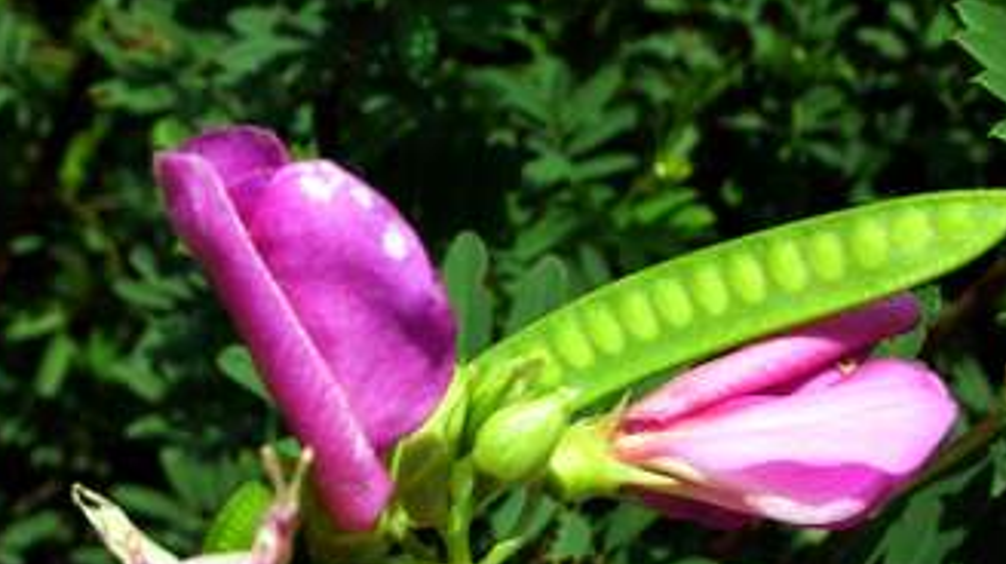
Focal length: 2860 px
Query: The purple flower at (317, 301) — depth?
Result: About 17.5 cm
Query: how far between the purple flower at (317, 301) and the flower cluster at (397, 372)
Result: About 0.7 cm
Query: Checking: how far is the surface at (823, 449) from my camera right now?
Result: About 18.7 cm
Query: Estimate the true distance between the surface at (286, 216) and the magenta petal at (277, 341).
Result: About 0.8 cm
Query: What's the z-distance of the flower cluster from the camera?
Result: About 17.7 cm
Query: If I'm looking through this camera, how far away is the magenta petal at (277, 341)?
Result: About 17.3 cm
